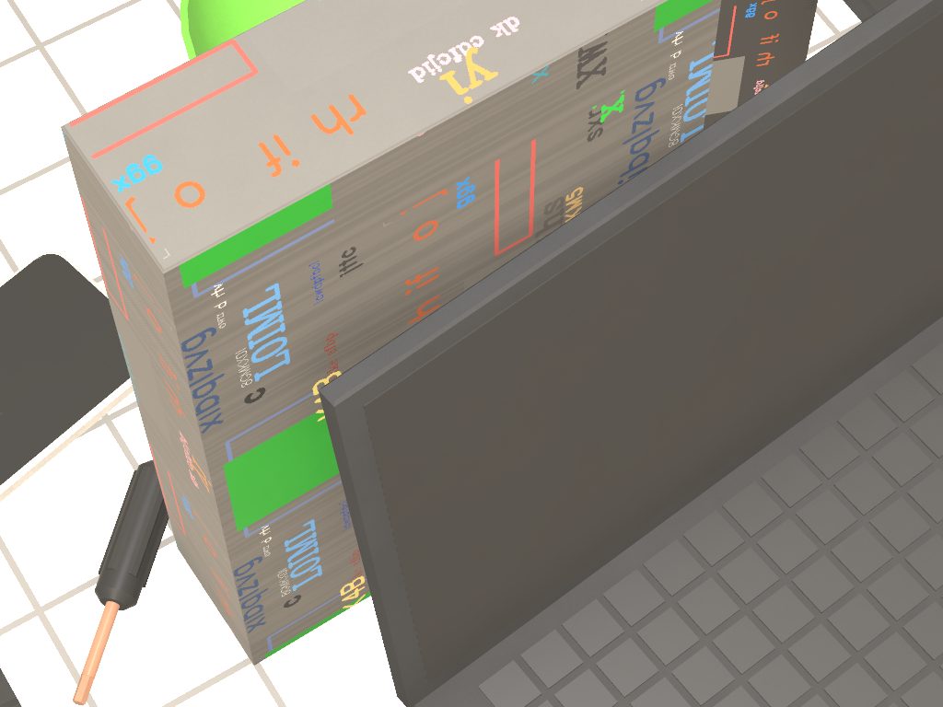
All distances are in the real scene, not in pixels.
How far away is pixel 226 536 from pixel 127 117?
0.558 feet

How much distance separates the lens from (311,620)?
2.752 feet

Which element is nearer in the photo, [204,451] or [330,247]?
[330,247]

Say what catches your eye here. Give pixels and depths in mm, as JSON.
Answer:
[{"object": "box", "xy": [344, 237], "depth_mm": 643}]

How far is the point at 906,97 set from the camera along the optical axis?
0.767 meters

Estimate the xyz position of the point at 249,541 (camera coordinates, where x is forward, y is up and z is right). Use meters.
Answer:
(0.758, -0.061, -0.072)

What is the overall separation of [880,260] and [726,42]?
0.106 meters

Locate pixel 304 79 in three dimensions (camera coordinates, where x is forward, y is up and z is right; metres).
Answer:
(0.633, 0.074, -0.045)

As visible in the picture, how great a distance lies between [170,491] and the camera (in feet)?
2.626

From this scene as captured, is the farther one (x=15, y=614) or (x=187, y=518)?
(x=15, y=614)

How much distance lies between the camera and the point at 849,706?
81.9 cm

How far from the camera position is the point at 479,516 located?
76.3 cm

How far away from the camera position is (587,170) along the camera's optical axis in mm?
697

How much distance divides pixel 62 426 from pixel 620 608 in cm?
22.1

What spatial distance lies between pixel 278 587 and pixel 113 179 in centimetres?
22.4

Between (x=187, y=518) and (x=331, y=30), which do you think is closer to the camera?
(x=331, y=30)

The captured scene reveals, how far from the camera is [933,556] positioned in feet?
2.778

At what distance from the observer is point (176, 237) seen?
608mm
